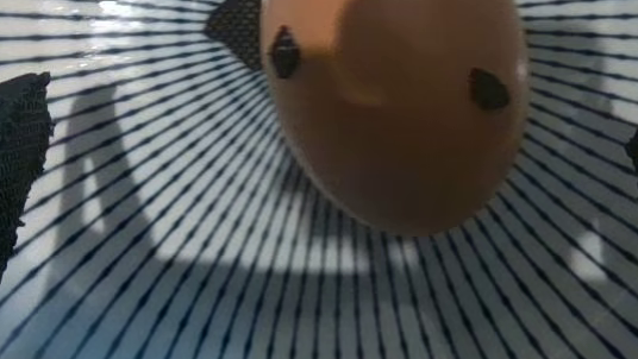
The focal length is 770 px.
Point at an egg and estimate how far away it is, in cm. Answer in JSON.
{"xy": [391, 21], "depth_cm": 11.2}
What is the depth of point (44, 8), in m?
0.146
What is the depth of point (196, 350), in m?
0.154
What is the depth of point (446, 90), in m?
0.113
